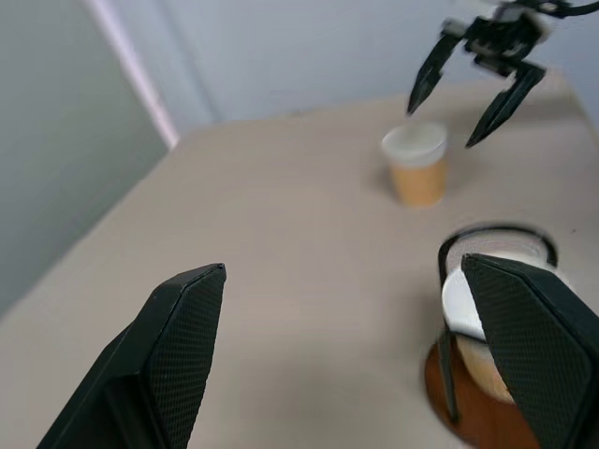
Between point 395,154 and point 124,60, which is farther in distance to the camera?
point 124,60

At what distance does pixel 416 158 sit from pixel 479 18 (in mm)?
132

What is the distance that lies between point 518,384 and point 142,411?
75 mm

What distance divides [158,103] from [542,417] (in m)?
1.03

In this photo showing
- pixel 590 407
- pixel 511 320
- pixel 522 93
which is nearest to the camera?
pixel 590 407

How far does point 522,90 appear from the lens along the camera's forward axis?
30.0 centimetres

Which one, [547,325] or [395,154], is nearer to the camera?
[547,325]

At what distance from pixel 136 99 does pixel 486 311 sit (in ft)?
3.15

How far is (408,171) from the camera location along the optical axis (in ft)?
1.28

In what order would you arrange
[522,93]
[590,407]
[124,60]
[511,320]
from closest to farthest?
[590,407]
[511,320]
[522,93]
[124,60]

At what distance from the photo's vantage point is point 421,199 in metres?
0.40

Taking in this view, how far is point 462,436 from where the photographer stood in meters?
0.23

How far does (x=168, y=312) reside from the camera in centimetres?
7.0

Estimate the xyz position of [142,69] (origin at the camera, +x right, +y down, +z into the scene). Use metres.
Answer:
(-0.397, -0.396, 0.920)

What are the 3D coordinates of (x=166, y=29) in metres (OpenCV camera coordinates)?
(-0.316, -0.465, 0.858)

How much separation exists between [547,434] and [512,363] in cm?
1.5

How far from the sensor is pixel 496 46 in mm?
310

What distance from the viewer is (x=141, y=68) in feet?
2.97

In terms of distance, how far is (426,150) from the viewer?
37.2 cm

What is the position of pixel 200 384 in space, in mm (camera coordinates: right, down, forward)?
(-22, 35, 80)

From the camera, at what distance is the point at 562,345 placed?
0.06 metres

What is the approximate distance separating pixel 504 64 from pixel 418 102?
75 mm

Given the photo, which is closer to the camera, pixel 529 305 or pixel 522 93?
pixel 529 305
